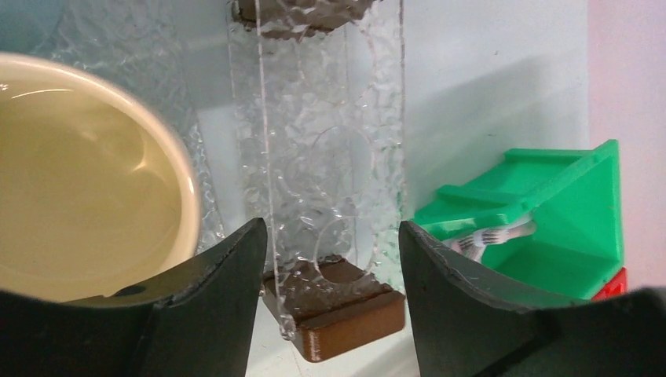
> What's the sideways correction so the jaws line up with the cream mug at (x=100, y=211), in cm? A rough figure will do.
left: 12
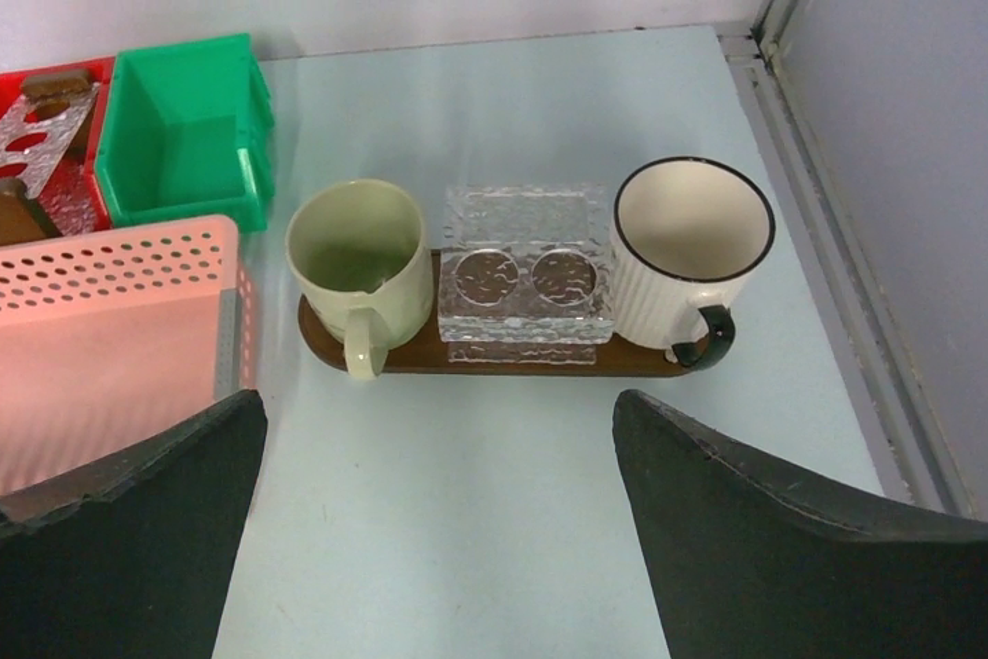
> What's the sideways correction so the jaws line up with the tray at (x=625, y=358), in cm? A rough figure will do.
right: 13
